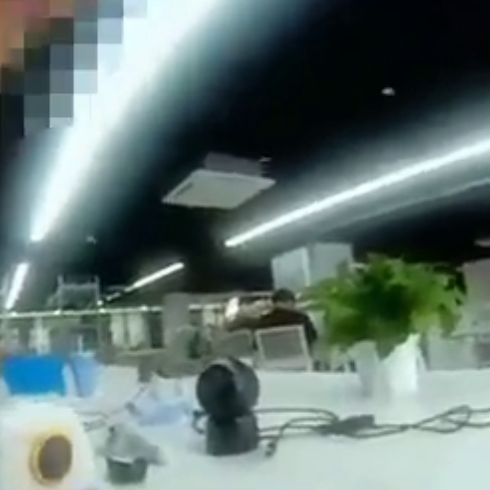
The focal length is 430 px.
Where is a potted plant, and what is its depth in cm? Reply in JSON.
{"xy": [387, 301], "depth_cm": 86.9}
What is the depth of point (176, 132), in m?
3.43
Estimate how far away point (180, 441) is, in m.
0.69
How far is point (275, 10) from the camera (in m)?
2.16
